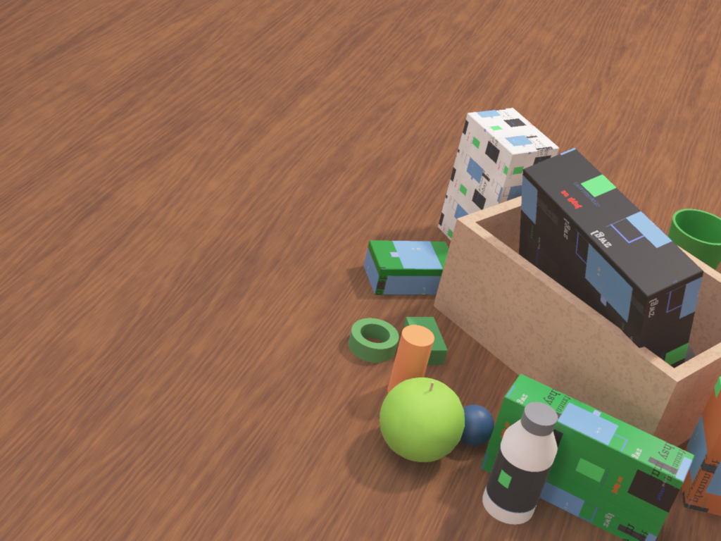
how far is it the ball at (477,425) to pixel (336,150)
Options: 0.566 m | 1.032 m
0.566 m
I want to know how far pixel (508,94) is from the bottle at (522,465).
Options: 0.901 m | 1.787 m
0.901 m
Which one is less deep in the scene, the box at (600,463) or pixel (700,48)?
Options: the box at (600,463) | pixel (700,48)
the box at (600,463)
What's the range from the camera to the ball at (477,425)?
Options: 1.121 m | 1.575 m
1.121 m
how far pixel (644,337) from the box at (600,463)
Options: 0.071 m | 0.139 m | 0.036 m | 0.018 m
0.139 m
What is the Euclidean distance between pixel (565,375) and pixel (472,445)?
Options: 0.085 m | 0.134 m
0.134 m
Work out how far the bottle at (522,465) is from the camera's viewpoint.
Options: 0.169 m | 0.308 m | 0.563 m | 1.028 m
1.028 m
Does pixel (644,337) lie farther from the camera than pixel (336,150)?
Options: No | Yes
No
